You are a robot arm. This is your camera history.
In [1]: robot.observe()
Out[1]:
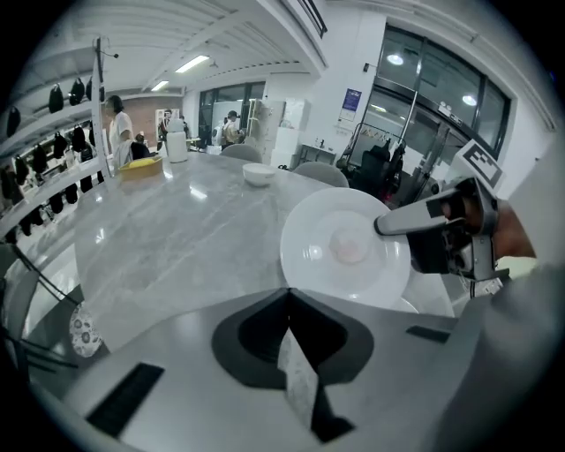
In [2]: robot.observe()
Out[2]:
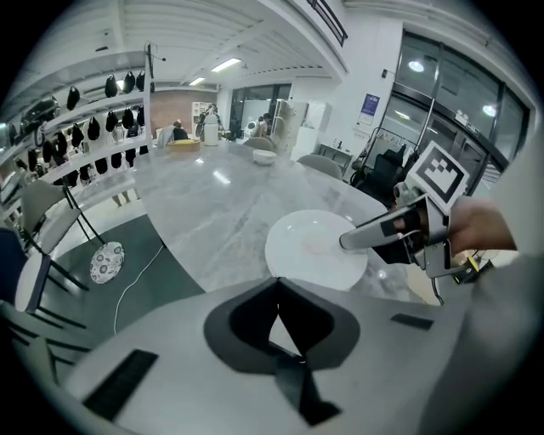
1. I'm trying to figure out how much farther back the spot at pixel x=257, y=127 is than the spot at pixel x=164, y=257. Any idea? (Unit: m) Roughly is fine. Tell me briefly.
Just about 1.9 m.
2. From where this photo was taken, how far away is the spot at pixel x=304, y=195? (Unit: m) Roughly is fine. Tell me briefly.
Somewhere near 0.4 m.
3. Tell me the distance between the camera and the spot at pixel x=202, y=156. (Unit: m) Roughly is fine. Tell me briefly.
Roughly 0.5 m.
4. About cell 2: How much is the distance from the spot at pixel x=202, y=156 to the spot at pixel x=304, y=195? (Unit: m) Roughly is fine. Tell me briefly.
Around 0.5 m, point to point.
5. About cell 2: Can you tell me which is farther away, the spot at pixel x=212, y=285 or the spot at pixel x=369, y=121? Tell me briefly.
Farther: the spot at pixel x=369, y=121
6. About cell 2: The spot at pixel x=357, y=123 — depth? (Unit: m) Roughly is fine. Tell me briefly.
The depth is 2.2 m.
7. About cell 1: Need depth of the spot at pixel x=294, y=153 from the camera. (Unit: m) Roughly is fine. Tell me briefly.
2.6 m or so.
